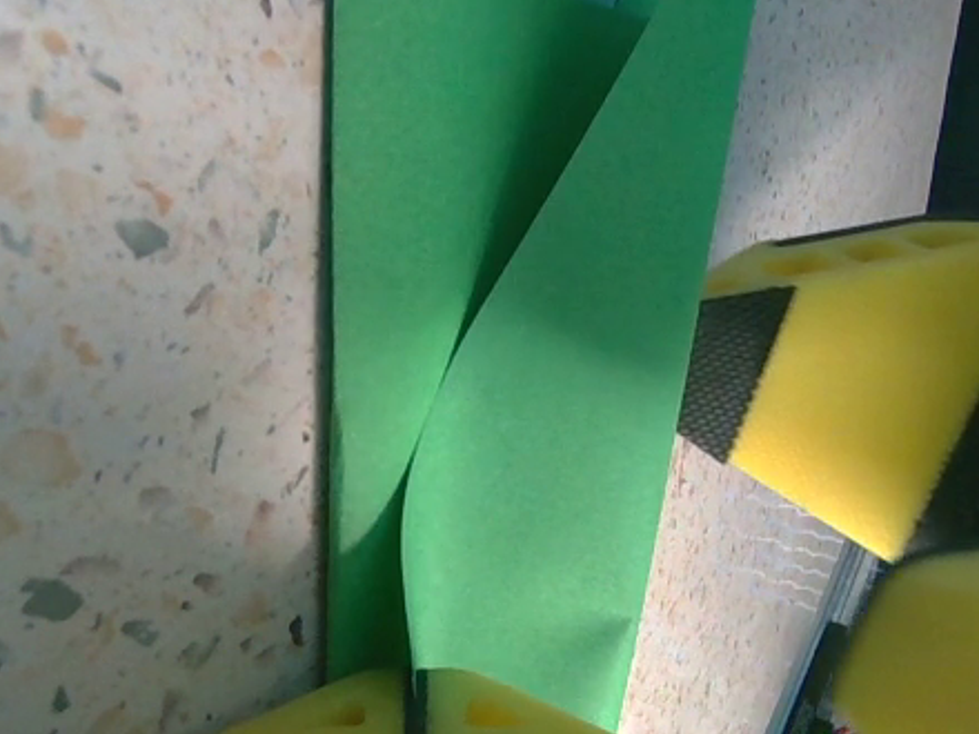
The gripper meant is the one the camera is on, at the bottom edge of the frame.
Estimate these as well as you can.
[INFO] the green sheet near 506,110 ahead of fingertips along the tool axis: 2.9 cm
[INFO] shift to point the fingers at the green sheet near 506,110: right by 0.9 cm; up by 5.8 cm
